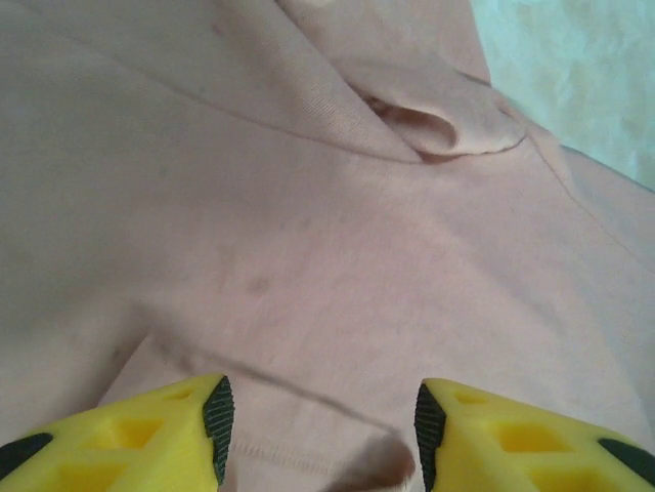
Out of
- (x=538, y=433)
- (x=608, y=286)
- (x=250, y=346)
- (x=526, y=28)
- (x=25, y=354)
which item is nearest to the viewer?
(x=538, y=433)

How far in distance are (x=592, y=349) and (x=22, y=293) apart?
0.284 metres

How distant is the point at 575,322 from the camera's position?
0.231m

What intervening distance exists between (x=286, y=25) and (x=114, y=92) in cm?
5.9

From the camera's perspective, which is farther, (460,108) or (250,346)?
(460,108)

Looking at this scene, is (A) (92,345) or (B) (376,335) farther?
(B) (376,335)

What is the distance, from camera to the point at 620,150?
0.236 m

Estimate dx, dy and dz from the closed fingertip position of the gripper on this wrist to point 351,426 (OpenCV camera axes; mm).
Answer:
(11, 36, 65)

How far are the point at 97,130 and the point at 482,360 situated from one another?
185 millimetres

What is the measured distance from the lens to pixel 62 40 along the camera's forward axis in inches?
4.10

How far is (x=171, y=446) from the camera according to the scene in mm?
62

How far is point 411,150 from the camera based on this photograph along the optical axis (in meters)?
0.162

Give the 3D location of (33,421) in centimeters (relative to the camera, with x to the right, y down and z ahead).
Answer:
(-7.9, 4.7, 10.9)

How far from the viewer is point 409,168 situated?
0.533 feet

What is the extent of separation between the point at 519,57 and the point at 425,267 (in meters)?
0.110

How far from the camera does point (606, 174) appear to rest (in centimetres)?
23.2

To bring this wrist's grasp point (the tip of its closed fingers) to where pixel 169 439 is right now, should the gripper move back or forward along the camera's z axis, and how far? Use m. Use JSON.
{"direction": "back", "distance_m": 0.030}

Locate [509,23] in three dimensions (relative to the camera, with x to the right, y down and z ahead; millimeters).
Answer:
(86, -103, 182)

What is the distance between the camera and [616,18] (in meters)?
0.221

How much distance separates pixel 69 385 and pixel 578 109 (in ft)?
0.847

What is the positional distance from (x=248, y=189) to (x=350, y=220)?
0.041 metres

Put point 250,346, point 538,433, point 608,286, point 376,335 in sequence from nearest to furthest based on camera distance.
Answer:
1. point 538,433
2. point 250,346
3. point 376,335
4. point 608,286

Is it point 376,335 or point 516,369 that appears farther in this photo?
point 516,369

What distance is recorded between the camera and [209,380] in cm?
8.6

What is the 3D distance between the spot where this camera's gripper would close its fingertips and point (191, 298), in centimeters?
5.6

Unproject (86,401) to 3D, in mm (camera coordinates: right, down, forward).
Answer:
(-68, 44, 115)

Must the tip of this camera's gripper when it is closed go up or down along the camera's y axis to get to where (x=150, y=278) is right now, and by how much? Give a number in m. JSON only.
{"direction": "up", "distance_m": 0.026}
